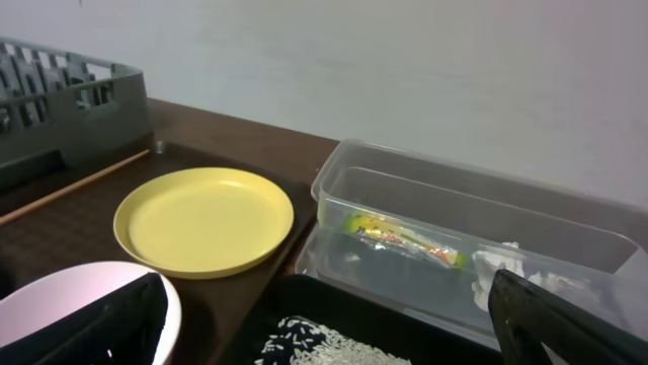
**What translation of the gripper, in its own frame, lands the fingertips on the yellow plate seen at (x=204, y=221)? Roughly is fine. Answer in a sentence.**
It's 13 centimeters to the left, 12 centimeters down and 25 centimeters forward.

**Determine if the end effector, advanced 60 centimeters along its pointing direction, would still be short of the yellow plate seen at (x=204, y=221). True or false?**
False.

